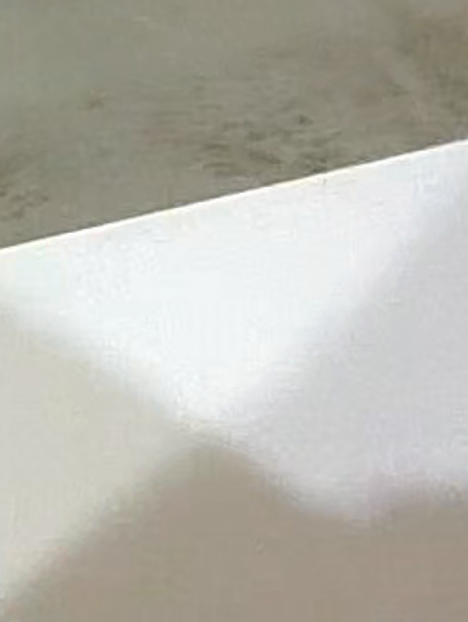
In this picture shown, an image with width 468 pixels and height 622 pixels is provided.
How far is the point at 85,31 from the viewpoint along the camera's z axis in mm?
828

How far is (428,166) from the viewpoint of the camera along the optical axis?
2.224 feet

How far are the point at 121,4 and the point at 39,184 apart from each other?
7.17 inches

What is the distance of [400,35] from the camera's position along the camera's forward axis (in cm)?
82.5

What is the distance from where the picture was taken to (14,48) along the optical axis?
32.03 inches

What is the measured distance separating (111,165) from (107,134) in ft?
0.092

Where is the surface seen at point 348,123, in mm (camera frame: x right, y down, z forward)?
(85, -139, 789)

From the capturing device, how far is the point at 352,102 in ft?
2.620

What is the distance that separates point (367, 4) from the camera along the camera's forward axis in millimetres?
839

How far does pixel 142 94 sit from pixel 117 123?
0.108 feet

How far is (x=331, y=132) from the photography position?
786 millimetres

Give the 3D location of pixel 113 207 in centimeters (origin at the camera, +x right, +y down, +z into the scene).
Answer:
(-8.3, -7.2, 74.9)

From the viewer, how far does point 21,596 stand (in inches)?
24.35

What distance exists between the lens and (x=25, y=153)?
774mm

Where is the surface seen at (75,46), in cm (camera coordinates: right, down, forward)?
(-12.3, -20.4, 82.2)
